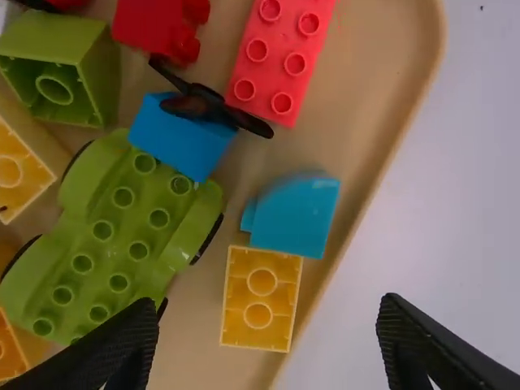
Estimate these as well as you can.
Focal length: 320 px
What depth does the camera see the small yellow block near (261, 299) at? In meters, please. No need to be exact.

About 0.14 m.

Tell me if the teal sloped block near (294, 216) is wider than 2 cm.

Yep

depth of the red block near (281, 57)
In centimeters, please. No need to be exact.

It's roughly 13 cm from the lens.

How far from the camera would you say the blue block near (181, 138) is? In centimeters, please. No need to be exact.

Approximately 11 cm.

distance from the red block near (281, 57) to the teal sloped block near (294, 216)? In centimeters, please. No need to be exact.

They're about 7 cm apart.

